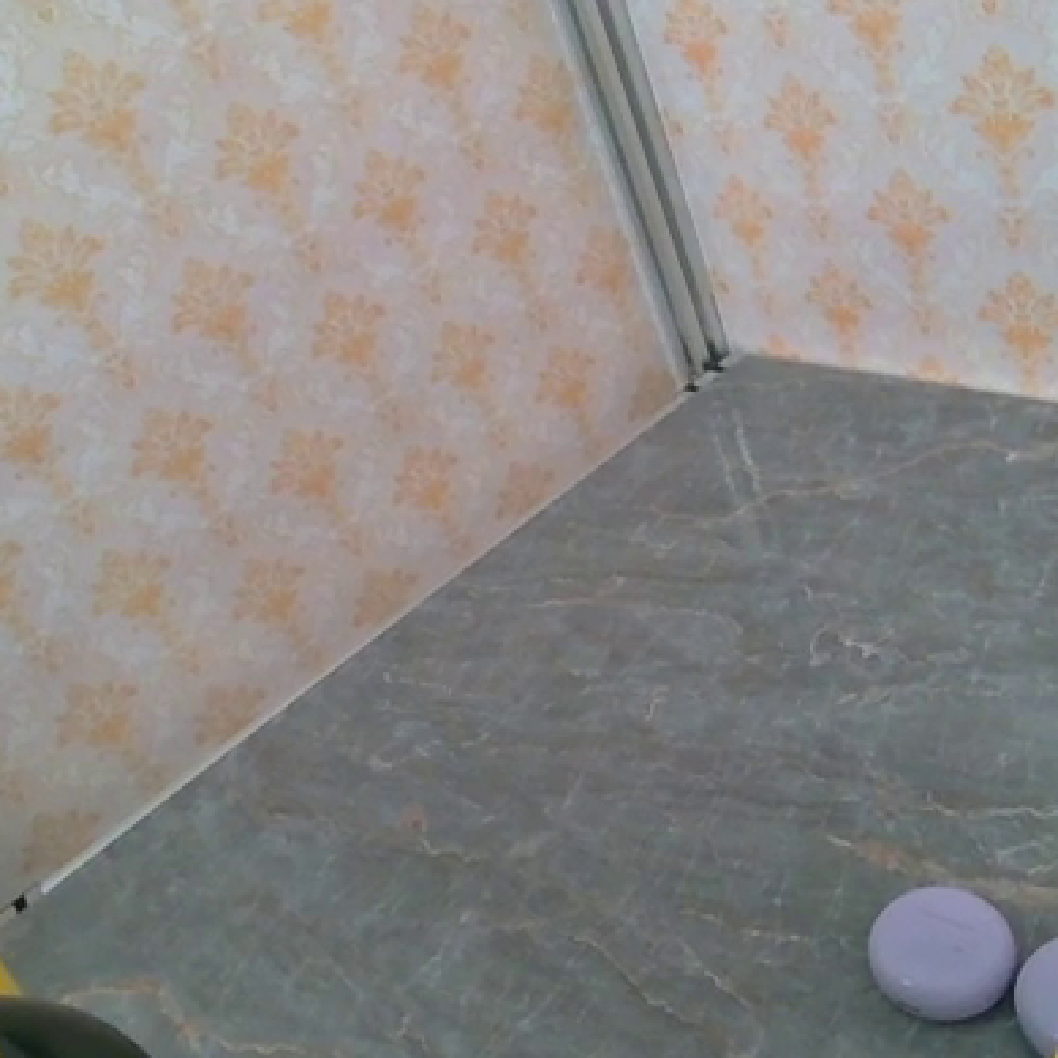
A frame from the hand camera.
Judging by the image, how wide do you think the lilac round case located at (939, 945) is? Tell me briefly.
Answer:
Close to 4.8 centimetres.
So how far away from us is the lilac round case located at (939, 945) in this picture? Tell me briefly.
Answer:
About 37.1 centimetres.
